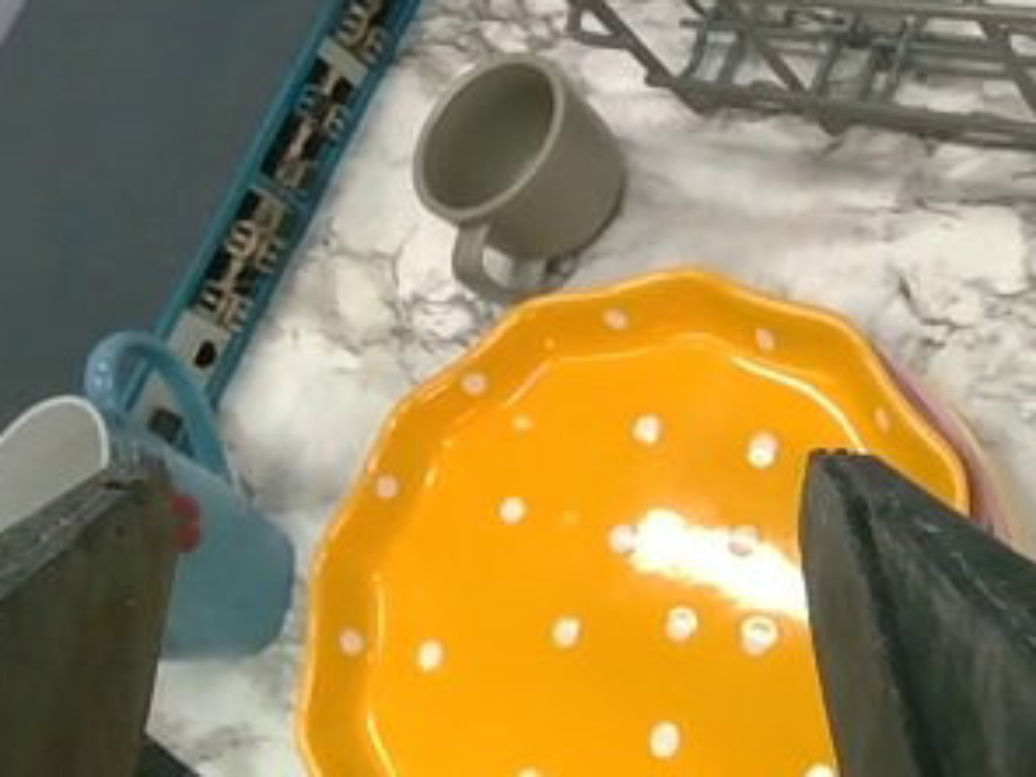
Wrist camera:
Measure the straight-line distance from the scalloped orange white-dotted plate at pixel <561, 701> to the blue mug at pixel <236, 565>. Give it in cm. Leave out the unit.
16.9
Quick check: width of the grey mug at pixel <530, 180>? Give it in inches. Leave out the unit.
2.6
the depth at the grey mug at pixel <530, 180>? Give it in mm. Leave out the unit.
461
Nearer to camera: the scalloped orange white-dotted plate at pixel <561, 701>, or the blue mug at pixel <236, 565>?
scalloped orange white-dotted plate
